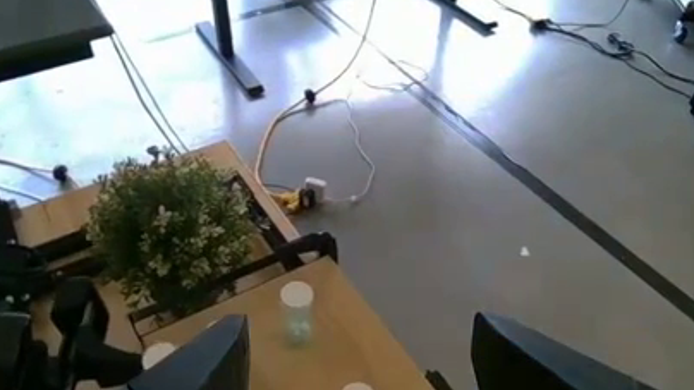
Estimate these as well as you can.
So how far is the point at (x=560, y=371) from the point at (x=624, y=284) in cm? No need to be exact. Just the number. 198
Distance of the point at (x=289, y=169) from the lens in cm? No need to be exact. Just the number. 222
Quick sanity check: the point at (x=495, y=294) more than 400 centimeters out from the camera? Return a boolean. false
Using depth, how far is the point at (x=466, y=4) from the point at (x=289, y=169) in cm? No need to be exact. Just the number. 174
